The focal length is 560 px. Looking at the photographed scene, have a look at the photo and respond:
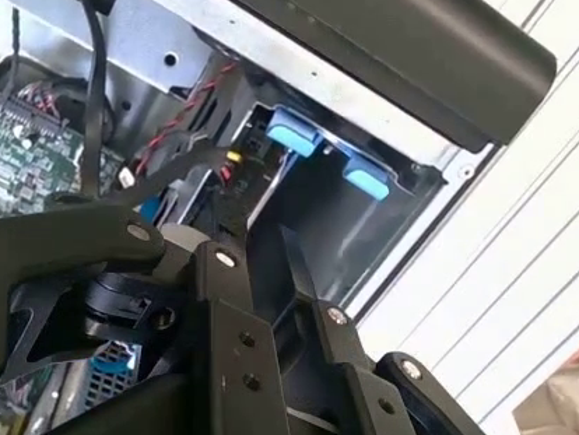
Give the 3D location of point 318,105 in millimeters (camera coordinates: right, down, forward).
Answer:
(9, -37, 191)

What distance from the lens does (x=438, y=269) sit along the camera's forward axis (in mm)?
415

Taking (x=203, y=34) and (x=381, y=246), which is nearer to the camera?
(x=203, y=34)

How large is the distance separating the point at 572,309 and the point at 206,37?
386 mm

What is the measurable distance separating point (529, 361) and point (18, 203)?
410 millimetres

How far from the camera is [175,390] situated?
0.081 m

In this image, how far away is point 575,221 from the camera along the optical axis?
16.32 inches

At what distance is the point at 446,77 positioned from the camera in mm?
173

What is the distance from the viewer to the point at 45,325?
0.095m

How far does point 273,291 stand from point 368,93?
0.073 meters

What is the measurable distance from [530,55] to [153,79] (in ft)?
0.453

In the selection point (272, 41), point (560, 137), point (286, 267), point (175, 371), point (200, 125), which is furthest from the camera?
point (560, 137)

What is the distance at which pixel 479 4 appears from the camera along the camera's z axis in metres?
0.173

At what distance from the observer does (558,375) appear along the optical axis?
73.6 cm

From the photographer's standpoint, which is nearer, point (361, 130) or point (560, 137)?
point (361, 130)

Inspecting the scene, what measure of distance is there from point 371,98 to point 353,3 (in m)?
0.028

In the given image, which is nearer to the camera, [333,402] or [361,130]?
[333,402]

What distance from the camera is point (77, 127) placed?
12.22 inches

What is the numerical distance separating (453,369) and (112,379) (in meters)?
0.294

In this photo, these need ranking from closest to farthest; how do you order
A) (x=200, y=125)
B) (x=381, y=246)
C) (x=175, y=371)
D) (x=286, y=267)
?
(x=175, y=371) < (x=286, y=267) < (x=381, y=246) < (x=200, y=125)

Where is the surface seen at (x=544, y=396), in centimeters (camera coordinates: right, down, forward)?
(31.8, 22.5, 71.0)

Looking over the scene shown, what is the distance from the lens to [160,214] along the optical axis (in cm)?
25.8

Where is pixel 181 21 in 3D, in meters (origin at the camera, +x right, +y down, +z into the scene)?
(-0.043, -0.077, 0.221)
